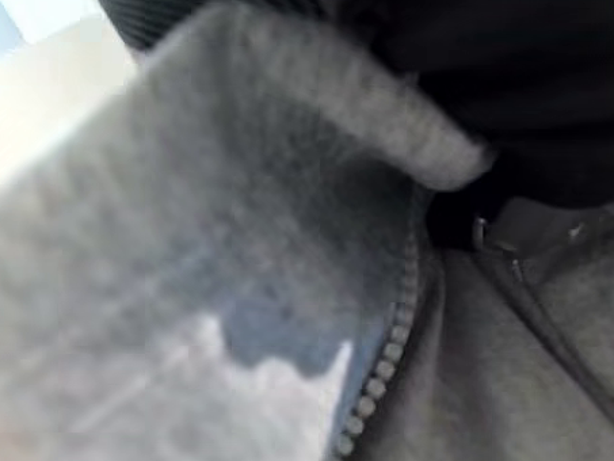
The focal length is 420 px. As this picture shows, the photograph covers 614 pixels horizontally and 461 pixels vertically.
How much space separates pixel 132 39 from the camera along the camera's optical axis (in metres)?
0.068

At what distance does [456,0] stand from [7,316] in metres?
0.066

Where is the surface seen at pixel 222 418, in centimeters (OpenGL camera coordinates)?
(-1.2, -2.8, -6.2)

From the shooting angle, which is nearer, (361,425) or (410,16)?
(410,16)

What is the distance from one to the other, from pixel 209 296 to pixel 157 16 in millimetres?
40

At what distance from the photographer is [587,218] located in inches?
3.44

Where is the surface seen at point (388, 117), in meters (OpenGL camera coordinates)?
(0.012, 0.016, -0.061)

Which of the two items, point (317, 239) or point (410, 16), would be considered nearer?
point (410, 16)

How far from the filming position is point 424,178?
71 millimetres

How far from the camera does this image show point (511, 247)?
0.088 m

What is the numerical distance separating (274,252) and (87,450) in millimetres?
37

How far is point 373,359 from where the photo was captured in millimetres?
75

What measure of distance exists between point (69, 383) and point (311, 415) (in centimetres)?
3.6

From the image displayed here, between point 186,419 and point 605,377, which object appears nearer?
point 186,419

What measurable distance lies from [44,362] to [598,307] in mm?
98

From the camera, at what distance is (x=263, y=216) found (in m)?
0.068

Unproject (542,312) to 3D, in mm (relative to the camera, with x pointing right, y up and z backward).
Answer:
(49, -17, -86)

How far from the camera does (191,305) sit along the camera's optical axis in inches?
2.56

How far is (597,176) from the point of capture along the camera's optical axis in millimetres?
66

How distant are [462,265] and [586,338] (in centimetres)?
2.8

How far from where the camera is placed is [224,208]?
65mm
